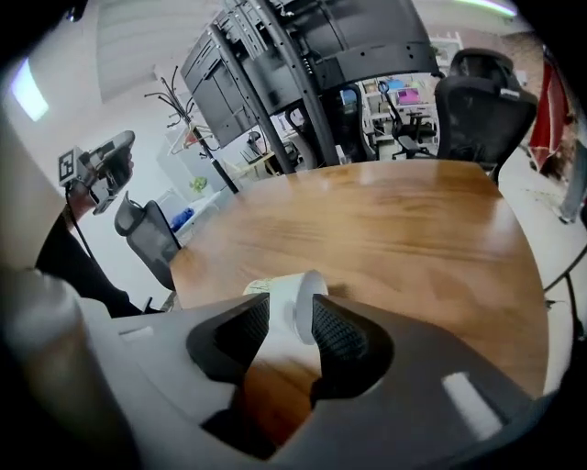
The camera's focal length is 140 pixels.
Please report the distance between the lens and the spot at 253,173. about 196.4 cm
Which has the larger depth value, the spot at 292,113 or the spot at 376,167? the spot at 292,113
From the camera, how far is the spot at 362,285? about 15.3 cm
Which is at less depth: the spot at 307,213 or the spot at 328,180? the spot at 307,213
